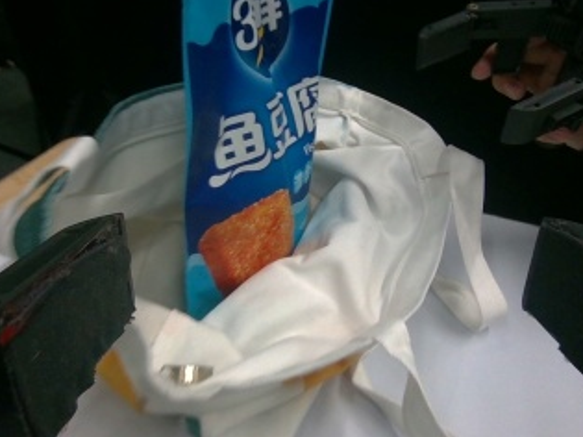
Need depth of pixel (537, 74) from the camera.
Close to 28.2 centimeters.

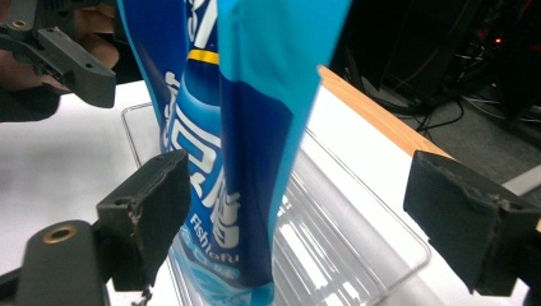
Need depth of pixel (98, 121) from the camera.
Close to 38.2 centimeters.

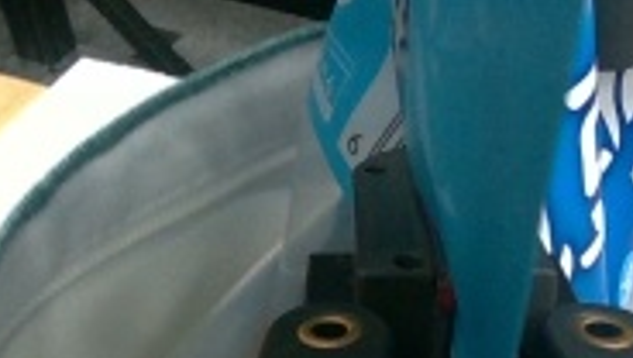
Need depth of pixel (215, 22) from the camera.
Close to 145.8 centimeters.

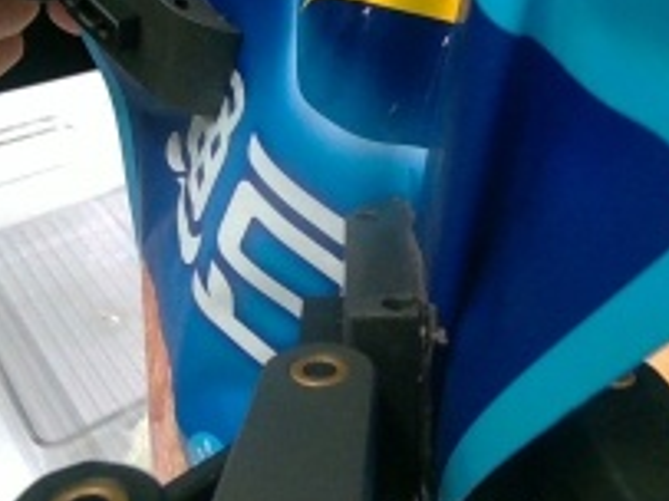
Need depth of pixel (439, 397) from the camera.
Close to 8.2 centimeters.

